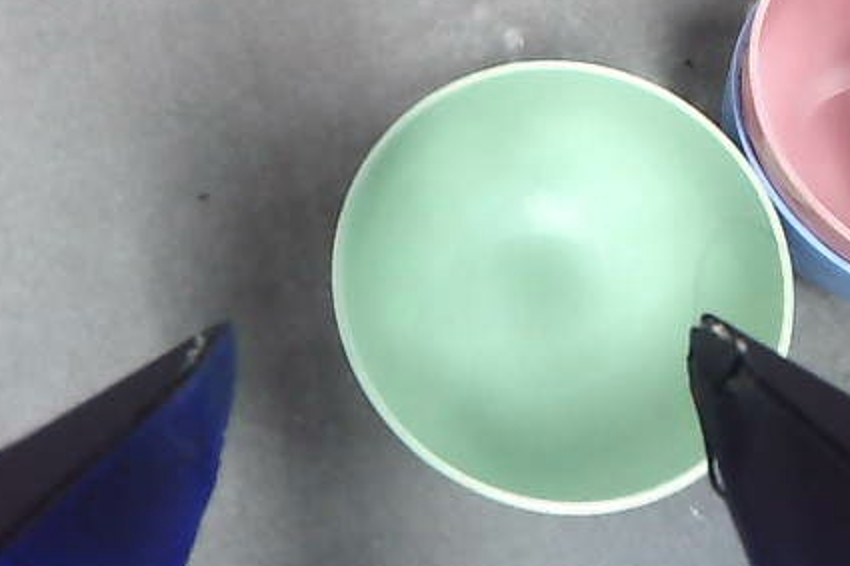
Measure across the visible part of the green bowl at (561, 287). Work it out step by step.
True span ≈ 15.1 cm
Edges: (433, 466), (679, 101)
Apparent span = √((679 - 433)² + (466 - 101)²) = 440 px
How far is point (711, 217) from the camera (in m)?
0.330
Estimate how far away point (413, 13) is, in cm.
42.2
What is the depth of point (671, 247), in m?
0.347
